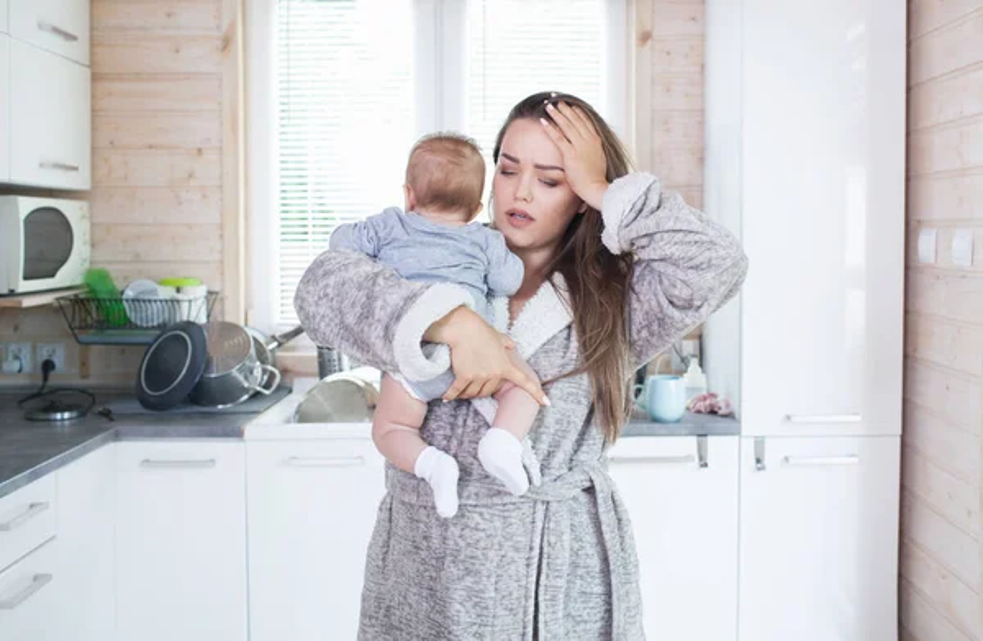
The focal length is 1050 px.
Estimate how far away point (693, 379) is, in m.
3.027
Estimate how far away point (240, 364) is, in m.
2.916
